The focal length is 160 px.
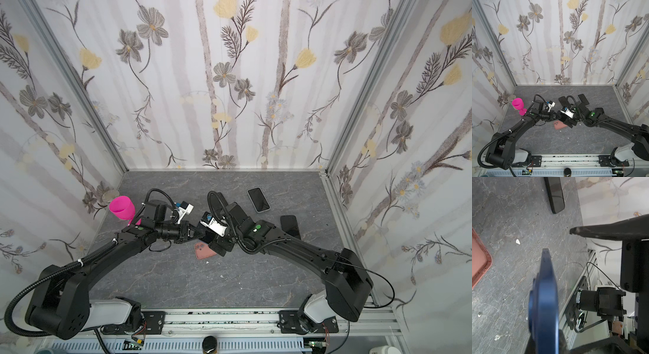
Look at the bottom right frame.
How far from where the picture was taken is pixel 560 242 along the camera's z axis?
467 millimetres

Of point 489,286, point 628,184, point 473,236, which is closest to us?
point 473,236

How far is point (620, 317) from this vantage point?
47.7 centimetres

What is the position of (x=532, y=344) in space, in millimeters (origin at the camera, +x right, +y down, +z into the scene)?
(-12, 32, 71)

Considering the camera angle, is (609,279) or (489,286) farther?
(609,279)

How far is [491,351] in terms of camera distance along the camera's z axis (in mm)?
249

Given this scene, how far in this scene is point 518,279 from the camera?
0.303m

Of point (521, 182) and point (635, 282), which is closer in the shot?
point (635, 282)

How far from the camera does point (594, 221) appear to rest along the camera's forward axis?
2.431 ft

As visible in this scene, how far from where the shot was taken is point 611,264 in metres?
0.810

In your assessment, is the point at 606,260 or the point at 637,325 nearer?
the point at 637,325

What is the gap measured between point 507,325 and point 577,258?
36.7 cm

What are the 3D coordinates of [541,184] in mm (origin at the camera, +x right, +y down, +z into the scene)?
(-49, -192, 374)

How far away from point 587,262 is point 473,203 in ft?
1.788

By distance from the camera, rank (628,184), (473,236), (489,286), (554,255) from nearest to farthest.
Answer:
1. (473,236)
2. (489,286)
3. (554,255)
4. (628,184)

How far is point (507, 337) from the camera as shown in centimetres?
27.8

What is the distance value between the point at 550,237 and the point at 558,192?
0.132 meters

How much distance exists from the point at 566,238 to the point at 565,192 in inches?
5.76

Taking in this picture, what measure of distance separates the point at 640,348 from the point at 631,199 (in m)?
0.623

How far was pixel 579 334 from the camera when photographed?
0.557 metres

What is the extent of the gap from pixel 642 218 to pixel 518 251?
0.231 metres

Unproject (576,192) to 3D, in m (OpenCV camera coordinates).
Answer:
(0.062, -0.274, 0.601)

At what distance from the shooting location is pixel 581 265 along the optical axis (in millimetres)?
640
